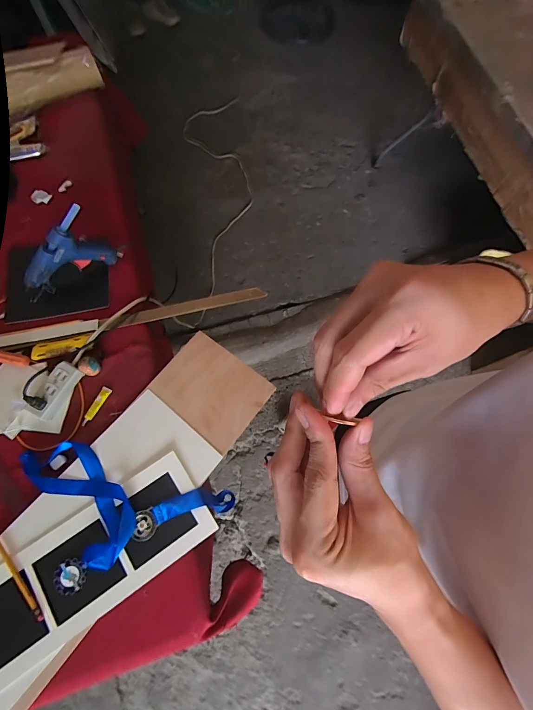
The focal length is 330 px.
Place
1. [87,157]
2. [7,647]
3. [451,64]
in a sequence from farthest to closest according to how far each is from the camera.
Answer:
[451,64]
[87,157]
[7,647]

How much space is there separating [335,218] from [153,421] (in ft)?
4.779

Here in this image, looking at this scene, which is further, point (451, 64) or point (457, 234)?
point (457, 234)

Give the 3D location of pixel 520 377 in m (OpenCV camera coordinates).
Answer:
(0.194, 0.018, 0.256)

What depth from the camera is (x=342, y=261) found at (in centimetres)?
157.5

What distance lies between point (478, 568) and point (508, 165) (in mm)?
1086

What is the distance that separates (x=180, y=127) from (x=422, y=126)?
1246 millimetres

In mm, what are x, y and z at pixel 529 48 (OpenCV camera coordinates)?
(751, -877, 956)

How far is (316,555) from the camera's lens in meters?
0.186

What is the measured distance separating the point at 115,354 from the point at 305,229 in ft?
4.163

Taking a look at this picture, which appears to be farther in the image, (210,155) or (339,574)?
(210,155)

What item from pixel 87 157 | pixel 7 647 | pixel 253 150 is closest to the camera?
pixel 7 647

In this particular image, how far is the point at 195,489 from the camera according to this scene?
1.923 feet

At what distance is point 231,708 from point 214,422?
1.066 metres

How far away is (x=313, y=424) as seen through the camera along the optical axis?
20.0 centimetres

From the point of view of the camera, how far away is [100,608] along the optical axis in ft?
1.704

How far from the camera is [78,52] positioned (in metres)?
0.837

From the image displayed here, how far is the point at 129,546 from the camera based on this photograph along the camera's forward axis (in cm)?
55.3

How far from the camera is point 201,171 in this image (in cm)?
172.5

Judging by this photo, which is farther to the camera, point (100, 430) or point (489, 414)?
point (100, 430)

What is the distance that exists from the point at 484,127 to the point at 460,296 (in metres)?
1.134

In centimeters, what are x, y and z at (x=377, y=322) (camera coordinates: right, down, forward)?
(5.8, -1.7, 17.5)

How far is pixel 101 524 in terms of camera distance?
55.9 cm
